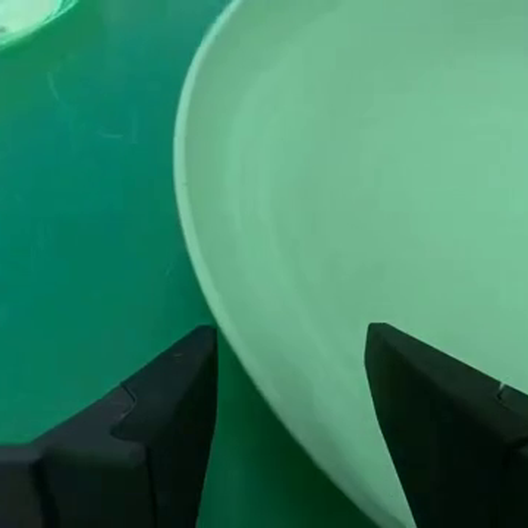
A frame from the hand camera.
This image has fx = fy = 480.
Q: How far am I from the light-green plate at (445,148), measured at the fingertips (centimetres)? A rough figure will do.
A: 11 centimetres.
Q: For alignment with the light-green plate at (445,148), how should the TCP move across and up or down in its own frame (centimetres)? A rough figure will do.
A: Right by 6 centimetres, up by 4 centimetres.
